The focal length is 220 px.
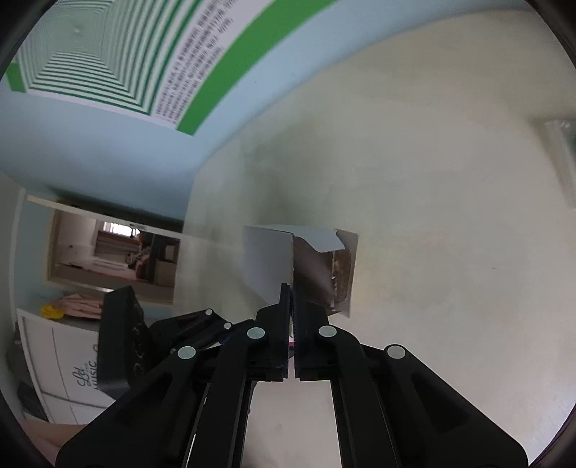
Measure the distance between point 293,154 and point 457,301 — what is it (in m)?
0.215

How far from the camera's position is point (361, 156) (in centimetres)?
17.0

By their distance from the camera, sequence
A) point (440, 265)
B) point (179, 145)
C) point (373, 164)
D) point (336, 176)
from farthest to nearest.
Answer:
point (179, 145)
point (336, 176)
point (373, 164)
point (440, 265)

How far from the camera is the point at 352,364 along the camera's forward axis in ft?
0.200

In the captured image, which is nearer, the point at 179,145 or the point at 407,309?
the point at 407,309

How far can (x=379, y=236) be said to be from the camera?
0.486 feet

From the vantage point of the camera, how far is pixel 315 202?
0.661 ft

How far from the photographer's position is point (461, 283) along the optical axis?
0.098 meters

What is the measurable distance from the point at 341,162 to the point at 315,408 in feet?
0.729

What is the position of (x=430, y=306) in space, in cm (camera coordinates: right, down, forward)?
(8.5, 4.3, 11.0)

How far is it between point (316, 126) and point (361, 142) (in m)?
0.070

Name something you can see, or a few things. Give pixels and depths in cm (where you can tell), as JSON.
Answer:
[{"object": "poster", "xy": [151, 61]}, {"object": "light blue wall", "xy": [107, 155], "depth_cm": 52.3}, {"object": "white cabinet", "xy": [61, 367]}, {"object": "doorway", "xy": [107, 259]}]

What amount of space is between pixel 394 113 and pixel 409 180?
0.212ft

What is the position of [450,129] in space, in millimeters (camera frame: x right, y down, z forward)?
(112, -74, 112)

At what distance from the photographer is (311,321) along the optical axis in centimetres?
9.1

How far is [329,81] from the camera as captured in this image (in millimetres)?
216

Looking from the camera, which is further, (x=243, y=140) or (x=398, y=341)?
(x=243, y=140)

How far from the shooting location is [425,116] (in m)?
0.127
